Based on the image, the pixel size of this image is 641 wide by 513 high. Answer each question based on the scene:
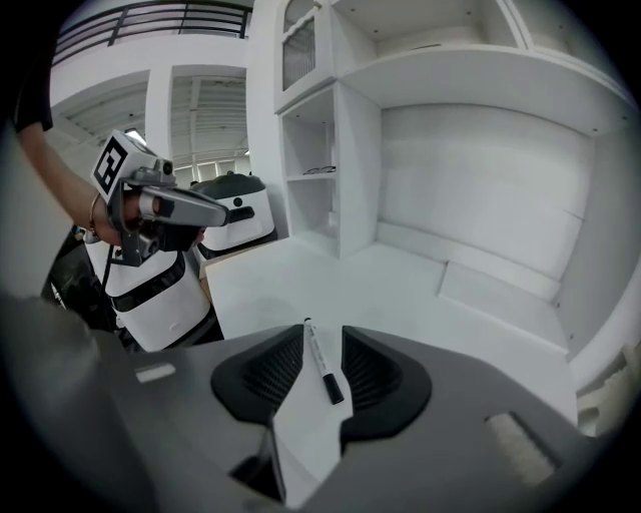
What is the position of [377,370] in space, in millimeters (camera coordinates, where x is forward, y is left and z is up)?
(69, -30, -65)

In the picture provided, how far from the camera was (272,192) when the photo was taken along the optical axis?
1.188 meters

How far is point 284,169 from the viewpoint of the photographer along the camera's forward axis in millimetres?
528

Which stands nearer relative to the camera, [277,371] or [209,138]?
[277,371]

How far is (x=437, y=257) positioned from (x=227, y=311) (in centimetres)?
63.3

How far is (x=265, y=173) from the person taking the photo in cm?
118.6

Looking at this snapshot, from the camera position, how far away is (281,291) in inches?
14.12

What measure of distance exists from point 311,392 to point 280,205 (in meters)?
1.176

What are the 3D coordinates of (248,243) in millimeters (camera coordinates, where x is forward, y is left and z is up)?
(918, 478, 58)

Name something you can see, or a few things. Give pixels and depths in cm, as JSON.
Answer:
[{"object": "pen", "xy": [323, 362], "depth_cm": 20.1}]

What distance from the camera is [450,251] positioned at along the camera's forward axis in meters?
0.409

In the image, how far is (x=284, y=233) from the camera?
1.224m

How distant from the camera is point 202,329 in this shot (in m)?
0.857

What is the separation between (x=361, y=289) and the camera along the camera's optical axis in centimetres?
35.5

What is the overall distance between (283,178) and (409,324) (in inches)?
24.15

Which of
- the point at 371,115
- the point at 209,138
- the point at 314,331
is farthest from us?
the point at 209,138

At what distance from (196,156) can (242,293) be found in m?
5.607

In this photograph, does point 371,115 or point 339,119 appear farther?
point 371,115
